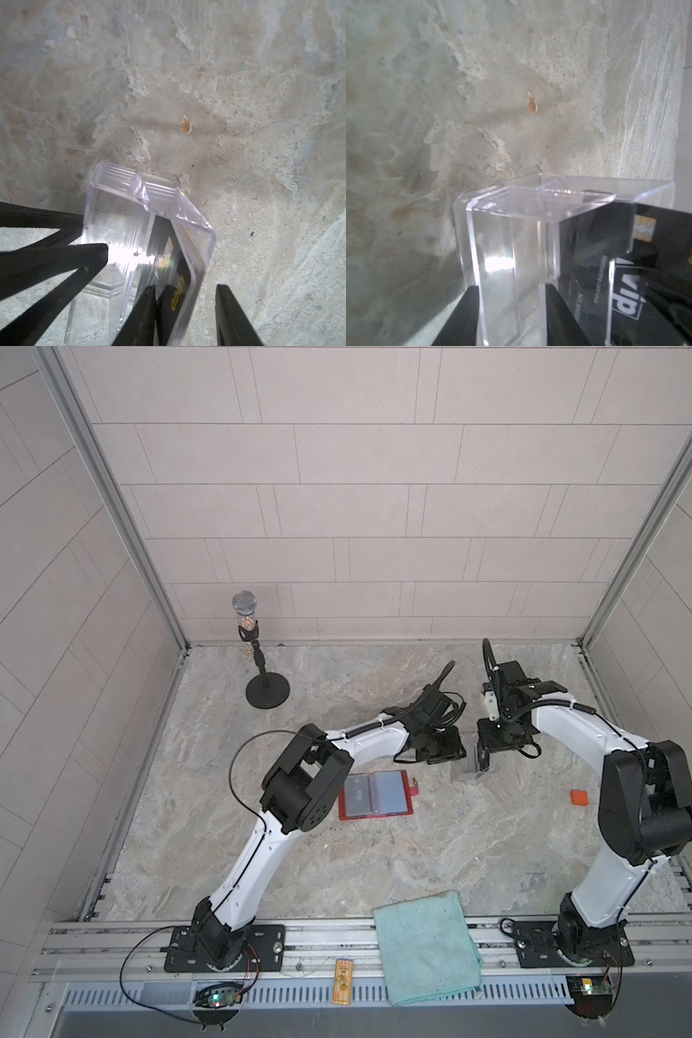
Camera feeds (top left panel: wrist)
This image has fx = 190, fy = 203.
(1) depth of the surface at column 275, row 192
A rough figure will do.
Solution: approx. 142 millimeters
(2) Find the distance between the surface at column 100, row 258 and the camera. A rough figure will do.
Solution: approx. 108 millimeters
(3) What's the 3D distance the surface at column 275, row 192 to the surface at column 258, row 16? A rough figure will do.
Solution: approx. 111 millimeters
